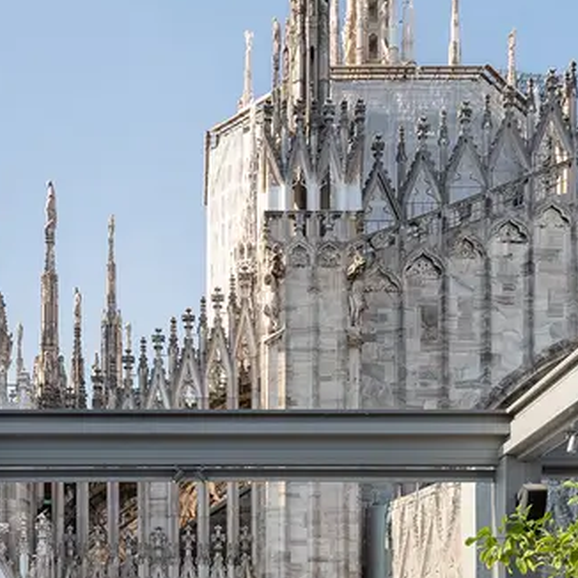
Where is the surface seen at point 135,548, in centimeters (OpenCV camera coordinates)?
(-186, 315, 2043)

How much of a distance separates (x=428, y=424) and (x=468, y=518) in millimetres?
2535

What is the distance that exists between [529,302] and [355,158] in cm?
287

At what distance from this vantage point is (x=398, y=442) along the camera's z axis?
11280mm

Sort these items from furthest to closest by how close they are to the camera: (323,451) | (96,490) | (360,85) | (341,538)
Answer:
(360,85), (96,490), (341,538), (323,451)

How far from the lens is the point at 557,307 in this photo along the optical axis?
2141cm

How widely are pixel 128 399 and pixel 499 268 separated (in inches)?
195

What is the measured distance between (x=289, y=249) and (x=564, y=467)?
31.3ft

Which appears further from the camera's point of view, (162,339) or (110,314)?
(110,314)

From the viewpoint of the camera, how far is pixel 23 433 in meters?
11.1

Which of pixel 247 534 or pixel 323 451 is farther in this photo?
pixel 247 534

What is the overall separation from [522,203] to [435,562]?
24.6 feet

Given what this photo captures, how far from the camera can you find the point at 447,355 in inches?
822

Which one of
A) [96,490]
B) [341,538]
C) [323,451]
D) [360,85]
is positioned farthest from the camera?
[360,85]

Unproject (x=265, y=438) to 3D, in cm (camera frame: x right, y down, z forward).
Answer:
(-16, 100, 1120)

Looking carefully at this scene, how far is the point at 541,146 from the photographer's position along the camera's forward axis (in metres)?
22.0

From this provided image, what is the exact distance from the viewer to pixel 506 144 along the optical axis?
22.2m

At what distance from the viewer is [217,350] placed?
21.4 metres

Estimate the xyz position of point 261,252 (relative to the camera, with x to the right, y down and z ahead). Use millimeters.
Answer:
(-347, -458, 21198)

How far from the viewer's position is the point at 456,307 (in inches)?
829

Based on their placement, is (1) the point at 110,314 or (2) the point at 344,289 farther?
(1) the point at 110,314

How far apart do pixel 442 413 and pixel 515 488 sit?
70 centimetres

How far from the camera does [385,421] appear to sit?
444 inches
